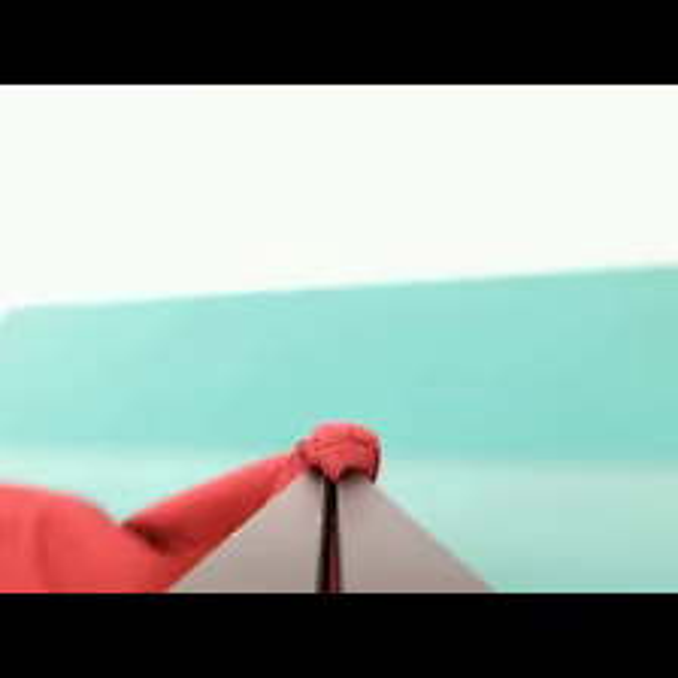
How far away from the viewer does the surface at (292,110) sit?

about 784 mm

How much distance separates the camera from the surface at (340,340)?

about 851 mm

depth of the surface at (49,128)

about 869 mm

For this image, determine the depth of the surface at (516,425).

about 774 mm

What's the camera depth reading for the surface at (55,180)?

about 899 mm

